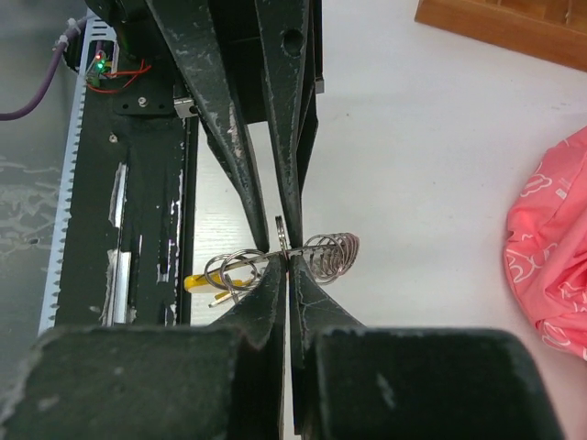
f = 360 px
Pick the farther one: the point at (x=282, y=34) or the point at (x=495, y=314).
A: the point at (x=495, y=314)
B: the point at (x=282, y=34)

A

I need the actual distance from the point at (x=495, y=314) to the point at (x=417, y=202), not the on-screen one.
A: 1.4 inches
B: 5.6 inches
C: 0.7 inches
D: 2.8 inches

B

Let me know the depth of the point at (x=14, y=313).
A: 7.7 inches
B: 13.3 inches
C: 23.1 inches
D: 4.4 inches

B

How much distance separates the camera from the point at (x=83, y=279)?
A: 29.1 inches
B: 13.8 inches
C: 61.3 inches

B

